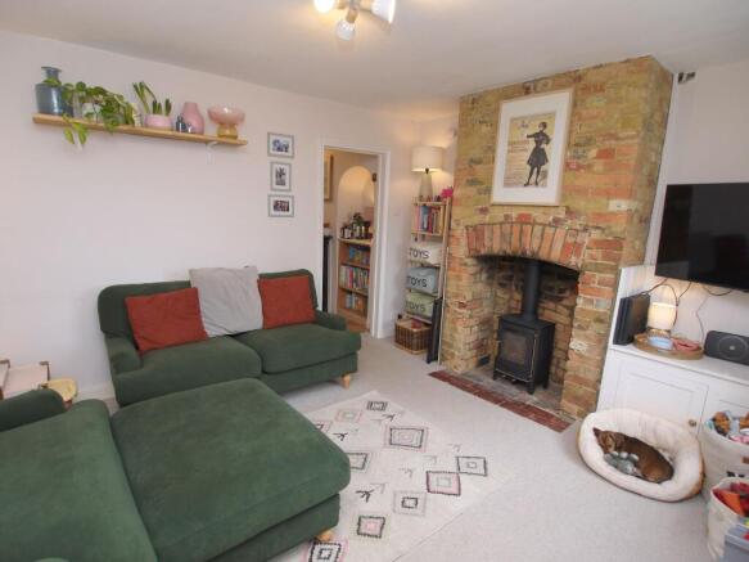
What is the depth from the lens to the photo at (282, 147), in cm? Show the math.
Edge pixels: (267, 145), (294, 145)
True size across the view: about 21.8 cm
Size in the image = 294 - 267 = 27 px
Focal length: about 390 px
Distance from the camera = focal length * true size / size in the image = 390 * 21.8 / 27 = 314.9 cm
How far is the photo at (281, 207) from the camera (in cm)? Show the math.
Edge pixels: (268, 205), (294, 205)
True size across the view: about 21.8 cm
Size in the image = 294 - 268 = 26 px
Distance from the camera = focal length * true size / size in the image = 390 * 21.8 / 26 = 327.0 cm
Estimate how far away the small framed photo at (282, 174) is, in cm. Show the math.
Edge pixels: (280, 161), (280, 192)
True size across the view: about 24.8 cm
Size in the image = 192 - 161 = 31 px
Distance from the camera = focal length * true size / size in the image = 390 * 24.8 / 31 = 312.0 cm
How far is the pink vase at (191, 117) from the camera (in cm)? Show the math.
Edge pixels: (185, 101), (201, 134)
True size across the view: about 24.4 cm
Size in the image = sqrt((201 - 185)^2 + (134 - 101)^2) = 37 px
Distance from the camera = focal length * true size / size in the image = 390 * 24.4 / 37 = 257.2 cm
